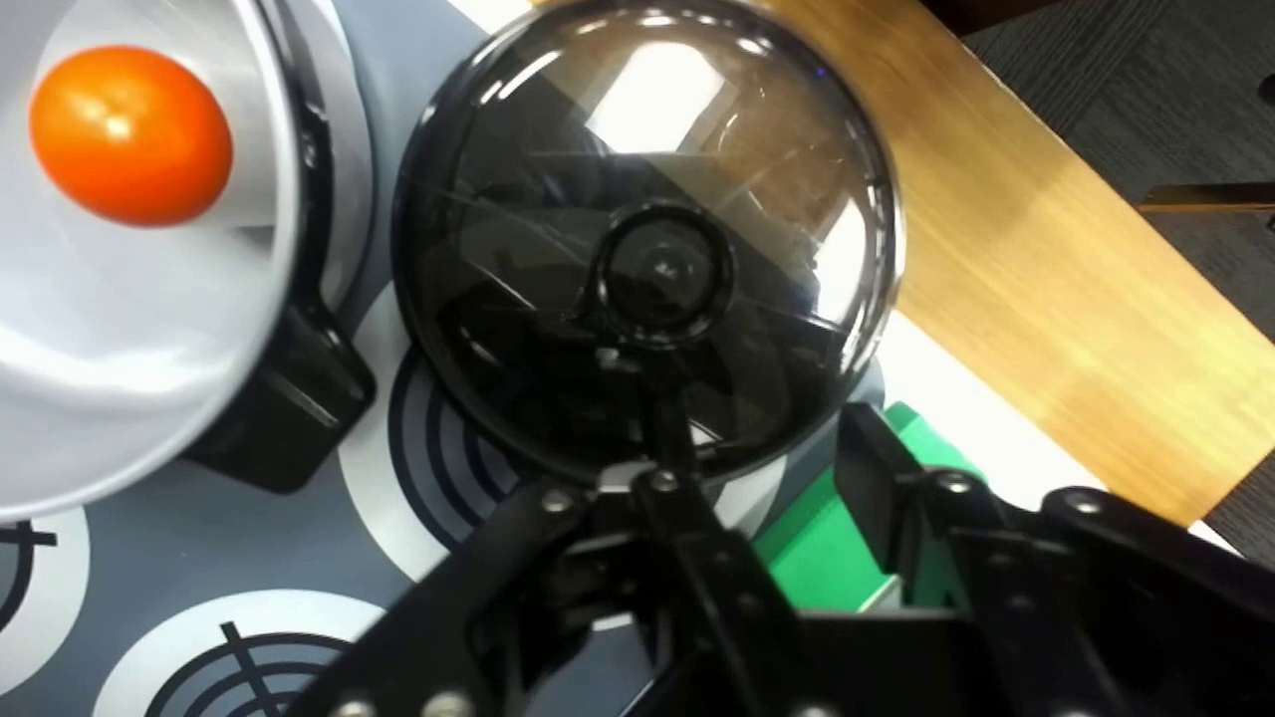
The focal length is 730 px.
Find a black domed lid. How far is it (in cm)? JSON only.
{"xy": [648, 237], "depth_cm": 16.7}
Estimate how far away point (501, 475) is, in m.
0.195
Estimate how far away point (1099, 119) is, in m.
1.032
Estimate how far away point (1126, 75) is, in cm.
102.0
